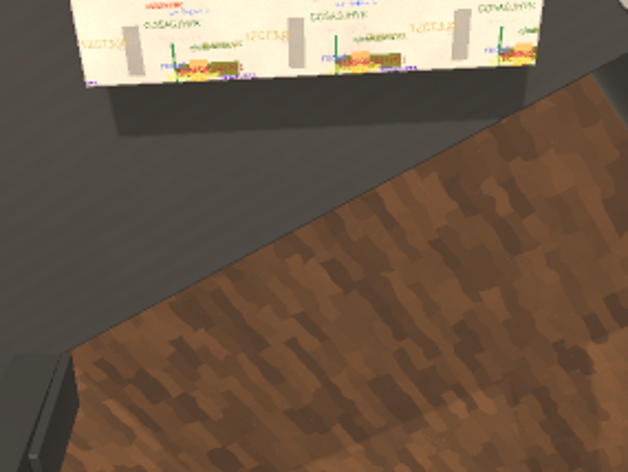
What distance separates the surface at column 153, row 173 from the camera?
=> 40 cm
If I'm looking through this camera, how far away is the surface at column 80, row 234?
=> 42 cm
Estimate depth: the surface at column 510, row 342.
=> 169 cm
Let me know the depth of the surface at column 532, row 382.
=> 175 cm
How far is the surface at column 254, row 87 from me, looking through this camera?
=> 38 cm
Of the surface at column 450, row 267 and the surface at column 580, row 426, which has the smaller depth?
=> the surface at column 450, row 267
